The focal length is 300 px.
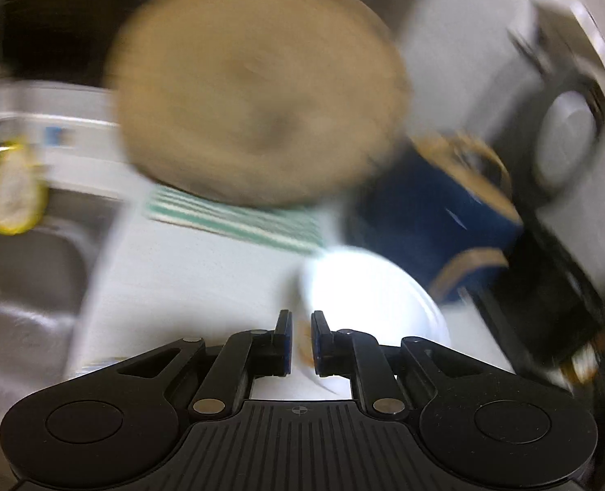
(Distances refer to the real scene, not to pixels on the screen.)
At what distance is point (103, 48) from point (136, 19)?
0.189ft

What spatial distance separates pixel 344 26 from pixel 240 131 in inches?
7.54

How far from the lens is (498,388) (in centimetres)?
5.5

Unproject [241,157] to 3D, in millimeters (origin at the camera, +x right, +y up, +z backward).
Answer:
(-75, 110, -366)

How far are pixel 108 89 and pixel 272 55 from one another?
9.58 inches

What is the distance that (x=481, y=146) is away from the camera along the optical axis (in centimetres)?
31.8

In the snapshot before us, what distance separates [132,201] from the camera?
350 mm

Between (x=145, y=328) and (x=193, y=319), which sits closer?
(x=145, y=328)

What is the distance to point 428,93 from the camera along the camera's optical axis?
0.421 meters

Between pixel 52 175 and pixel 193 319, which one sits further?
pixel 52 175

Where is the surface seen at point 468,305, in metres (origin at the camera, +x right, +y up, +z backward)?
(0.285, -0.104, -0.466)

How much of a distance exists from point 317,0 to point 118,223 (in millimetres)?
369

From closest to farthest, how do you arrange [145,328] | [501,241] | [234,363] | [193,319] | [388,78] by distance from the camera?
[234,363], [145,328], [193,319], [501,241], [388,78]

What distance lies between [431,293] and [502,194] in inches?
7.48

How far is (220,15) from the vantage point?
0.286 meters

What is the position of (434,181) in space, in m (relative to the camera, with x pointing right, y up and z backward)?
(0.141, 0.068, -0.302)

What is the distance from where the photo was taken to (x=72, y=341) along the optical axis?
8.09 inches

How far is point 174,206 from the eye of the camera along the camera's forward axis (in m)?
0.348

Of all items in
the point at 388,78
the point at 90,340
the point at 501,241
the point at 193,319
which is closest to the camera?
the point at 90,340

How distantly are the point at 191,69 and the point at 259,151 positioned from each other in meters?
0.139

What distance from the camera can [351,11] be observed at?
302mm

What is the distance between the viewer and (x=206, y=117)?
338mm

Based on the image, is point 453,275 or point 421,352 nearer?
point 421,352
